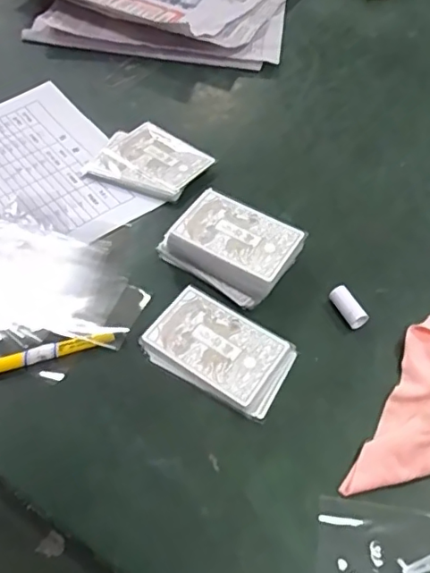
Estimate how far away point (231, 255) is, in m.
0.40
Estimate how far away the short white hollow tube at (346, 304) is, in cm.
38.7
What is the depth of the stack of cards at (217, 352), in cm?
36.6
